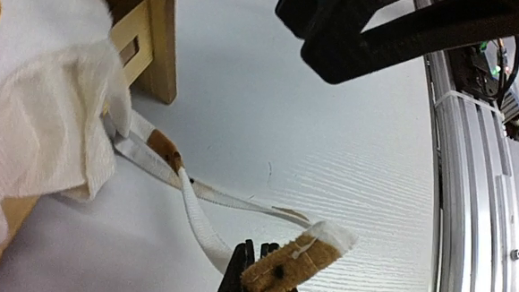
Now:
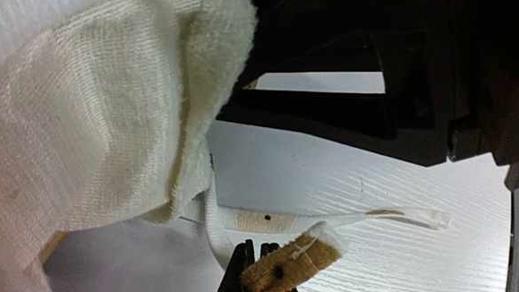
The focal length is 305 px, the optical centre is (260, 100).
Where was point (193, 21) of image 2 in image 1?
[77, 66]
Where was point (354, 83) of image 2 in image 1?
[267, 81]
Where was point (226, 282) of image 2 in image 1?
on the gripper
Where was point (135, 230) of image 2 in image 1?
[85, 213]
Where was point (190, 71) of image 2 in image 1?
[82, 92]
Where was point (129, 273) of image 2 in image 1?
[82, 248]
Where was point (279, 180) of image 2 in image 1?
[197, 167]
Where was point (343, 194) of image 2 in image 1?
[253, 177]
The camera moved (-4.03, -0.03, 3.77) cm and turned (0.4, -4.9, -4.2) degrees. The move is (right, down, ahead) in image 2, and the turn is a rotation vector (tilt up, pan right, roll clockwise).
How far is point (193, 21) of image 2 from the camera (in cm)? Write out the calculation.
Match in image 1: (77, 66)
Lens distortion: too large to triangulate
Depth ≈ 6.2 cm
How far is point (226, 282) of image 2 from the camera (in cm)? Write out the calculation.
Match in image 1: it moves with the camera, so can't triangulate
Depth ≈ 7.0 cm
